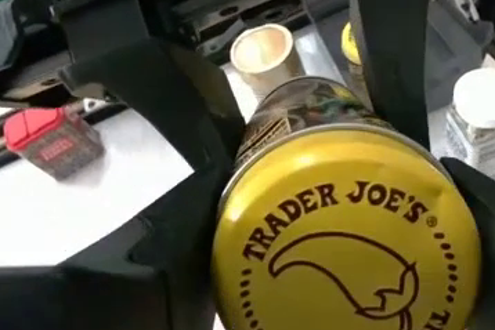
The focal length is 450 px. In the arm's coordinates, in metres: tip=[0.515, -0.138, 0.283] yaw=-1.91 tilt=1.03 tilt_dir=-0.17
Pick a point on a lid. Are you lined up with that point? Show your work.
Lid: pixel (347, 256)
Spot straight below the gripper: (331, 184)
Gap right in the picture ≈ 0.006 m
Gap up in the picture ≈ -0.026 m
Picture right, in the arm's axes = (cos(yaw), sin(yaw)) = (cos(-1.91), sin(-1.91)) = (-0.333, -0.943)
Picture up, in the arm's axes = (-sin(yaw), cos(yaw)) = (0.943, -0.333)
Move = gap right × picture right + gap up × picture up = 0.006 × (-0.333, -0.943) + (-0.026) × (0.943, -0.333) = (-0.027, 0.003) m
Goal = tip + move = (0.515, -0.138) + (-0.027, 0.003) = (0.488, -0.135) m
Distance to move = √((-0.027)² + 0.003²) = 0.027 m
Lined up (within 0.02 m)? 0.027 ≥ 0.02, so no
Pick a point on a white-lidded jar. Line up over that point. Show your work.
White-lidded jar: pixel (483, 113)
Spot straight below the gripper: (331, 184)
Gap right in the picture ≈ 0.078 m
Gap up in the picture ≈ 0.135 m
Picture right, in the arm's axes = (cos(yaw), sin(yaw)) = (cos(-1.91), sin(-1.91)) = (-0.333, -0.943)
Picture up, in the arm's axes = (-sin(yaw), cos(yaw)) = (0.943, -0.333)
Move = gap right × picture right + gap up × picture up = 0.078 × (-0.333, -0.943) + 0.135 × (0.943, -0.333) = (0.101, -0.119) m
Goal = tip + move = (0.515, -0.138) + (0.101, -0.119) = (0.616, -0.257) m
Distance to move = √(0.101² + (-0.119)²) = 0.156 m
Lined up already (within 0.02 m)? 0.156 ≥ 0.02, so no
